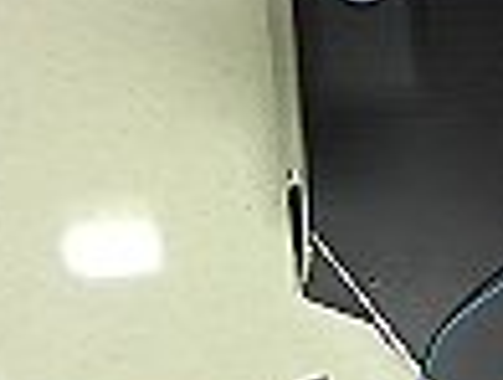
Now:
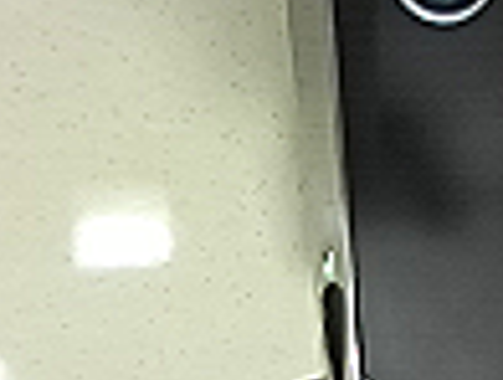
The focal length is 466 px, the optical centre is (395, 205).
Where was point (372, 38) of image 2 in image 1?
[314, 13]
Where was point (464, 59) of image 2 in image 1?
[376, 27]
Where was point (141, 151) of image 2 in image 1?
[150, 124]
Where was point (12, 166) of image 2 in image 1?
[47, 137]
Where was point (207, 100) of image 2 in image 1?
[204, 82]
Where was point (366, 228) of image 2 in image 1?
[313, 139]
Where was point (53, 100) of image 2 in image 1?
[81, 83]
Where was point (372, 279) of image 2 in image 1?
[317, 173]
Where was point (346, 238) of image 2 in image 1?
[299, 146]
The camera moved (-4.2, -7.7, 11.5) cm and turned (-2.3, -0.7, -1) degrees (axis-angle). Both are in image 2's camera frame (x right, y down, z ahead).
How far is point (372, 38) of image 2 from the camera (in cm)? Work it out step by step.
Match in image 1: (314, 13)
Lens distortion: small
Corrected for the turn = (314, 13) rotated by (2.3, 0.7, 1) degrees = (322, -10)
Parallax in x = 322 - 372 = -50 px
Pixels from centre = 322 - 395 = -73 px
Depth = (focal length * move right - pixels from centre * move ahead) / parallax = (466 * (-4.2) - (-73) * 11.5) / (-50) = (-1957.2 - (-839.5)) / (-50) = -1117.7 / (-50) = 22.4 cm
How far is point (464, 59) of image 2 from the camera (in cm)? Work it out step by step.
Match in image 1: (376, 27)
Lens distortion: small
Corrected for the turn = (376, 27) rotated by (2.3, 0.7, 1) degrees = (385, 5)
Parallax in x = 385 - 464 = -79 px
Pixels from centre = 385 - 395 = -10 px
Depth = (focal length * move right - pixels from centre * move ahead) / parallax = (466 * (-4.2) - (-10) * 11.5) / (-79) = (-1957.2 - (-115)) / (-79) = -1842.2 / (-79) = 23.3 cm
